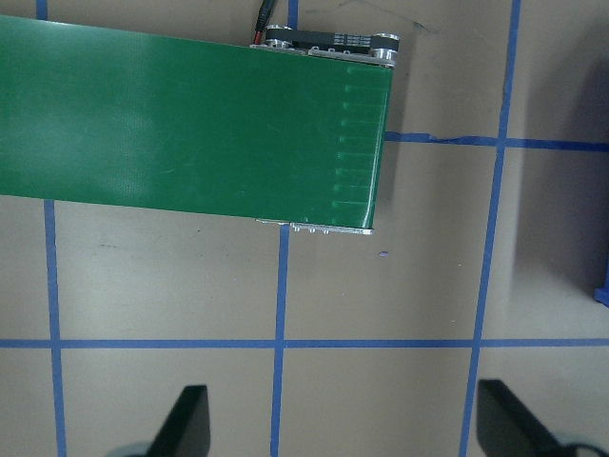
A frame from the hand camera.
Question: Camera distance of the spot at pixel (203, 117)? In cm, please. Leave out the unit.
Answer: 38.9

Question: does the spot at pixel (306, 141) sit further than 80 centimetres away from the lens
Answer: No

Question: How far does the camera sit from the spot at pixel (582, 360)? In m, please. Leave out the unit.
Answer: 0.557

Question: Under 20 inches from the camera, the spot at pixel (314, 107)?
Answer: Yes

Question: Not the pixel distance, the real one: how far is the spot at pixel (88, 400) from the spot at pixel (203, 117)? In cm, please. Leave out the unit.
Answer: 35.0

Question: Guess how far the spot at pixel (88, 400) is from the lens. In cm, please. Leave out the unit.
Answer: 49.8

